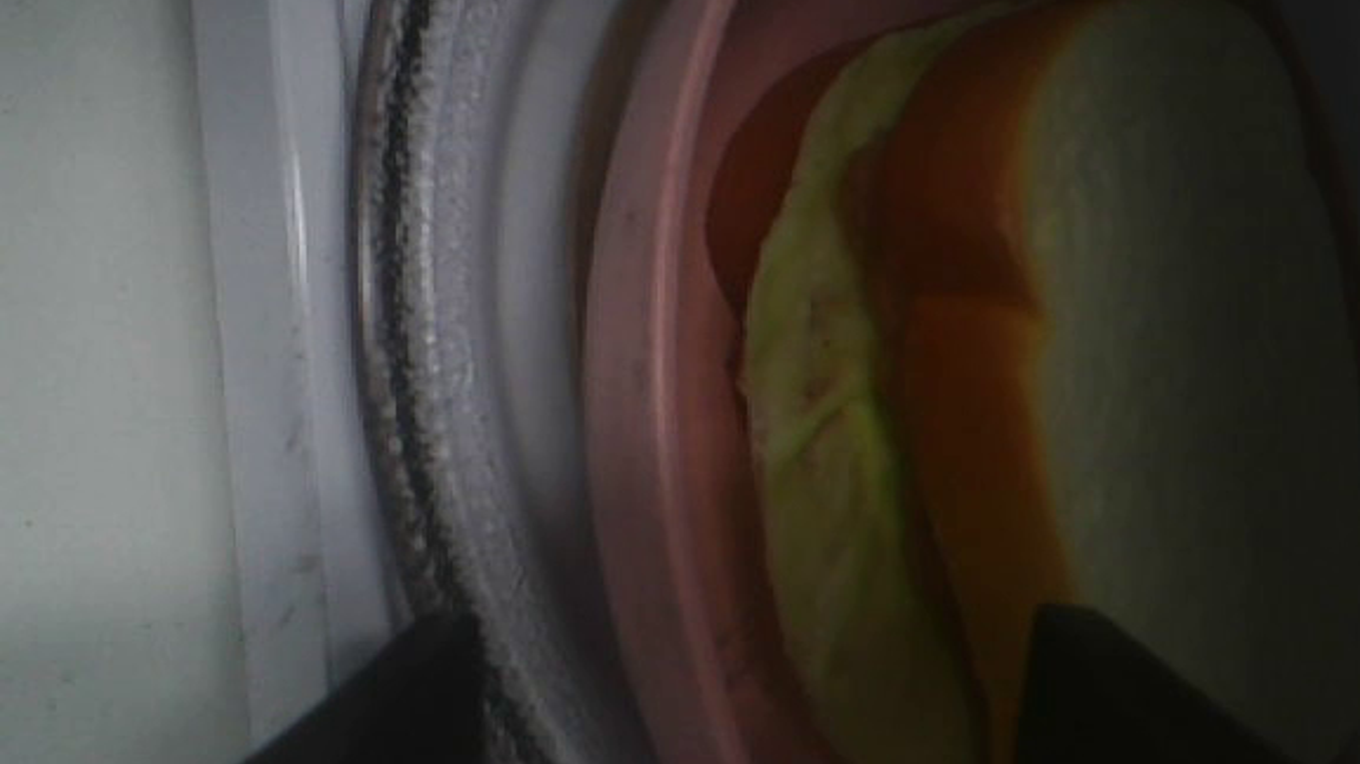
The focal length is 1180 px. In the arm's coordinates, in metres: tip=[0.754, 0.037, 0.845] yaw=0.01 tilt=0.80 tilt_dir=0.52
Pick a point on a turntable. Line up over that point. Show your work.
Turntable: pixel (451, 340)
Going straight down, the gripper lands at: (679, 676)
Gap right in the picture ≈ -0.009 m
Gap up in the picture ≈ 0.037 m
Picture right, in the arm's axes = (cos(yaw), sin(yaw)) = (cos(0.01), sin(0.01)) = (1.000, 0.010)
Picture up, in the arm's axes = (-sin(yaw), cos(yaw)) = (-0.010, 1.000)
Move = gap right × picture right + gap up × picture up = -0.009 × (1.000, 0.010) + 0.037 × (-0.010, 1.000) = (-0.009, 0.037) m
Target = tip + move = (0.754, 0.037) + (-0.009, 0.037) = (0.745, 0.074) m
Distance to move = √((-0.009)² + 0.037²) = 0.038 m
Lined up already (within 0.02 m)? 0.038 ≥ 0.02, so no
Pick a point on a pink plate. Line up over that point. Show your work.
Pink plate: pixel (649, 460)
Going straight down, the gripper lands at: (679, 676)
Gap right in the picture ≈ -0.003 m
Gap up in the picture ≈ 0.023 m
Picture right, in the arm's axes = (cos(yaw), sin(yaw)) = (cos(0.01), sin(0.01)) = (1.000, 0.010)
Picture up, in the arm's axes = (-sin(yaw), cos(yaw)) = (-0.010, 1.000)
Move = gap right × picture right + gap up × picture up = -0.003 × (1.000, 0.010) + 0.023 × (-0.010, 1.000) = (-0.003, 0.023) m
Target = tip + move = (0.754, 0.037) + (-0.003, 0.023) = (0.751, 0.060) m
Distance to move = √((-0.003)² + 0.023²) = 0.023 m
Lined up already (within 0.02 m)? 0.023 ≥ 0.02, so no
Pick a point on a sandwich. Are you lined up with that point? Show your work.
Sandwich: pixel (1132, 340)
Going straight down, the gripper lands at: (679, 676)
Gap right in the picture ≈ 0.067 m
Gap up in the picture ≈ 0.038 m
Picture right, in the arm's axes = (cos(yaw), sin(yaw)) = (cos(0.01), sin(0.01)) = (1.000, 0.010)
Picture up, in the arm's axes = (-sin(yaw), cos(yaw)) = (-0.010, 1.000)
Move = gap right × picture right + gap up × picture up = 0.067 × (1.000, 0.010) + 0.038 × (-0.010, 1.000) = (0.067, 0.039) m
Target = tip + move = (0.754, 0.037) + (0.067, 0.039) = (0.821, 0.076) m
Distance to move = √(0.067² + 0.039²) = 0.078 m
Lined up (within 0.02 m)? 0.078 ≥ 0.02, so no
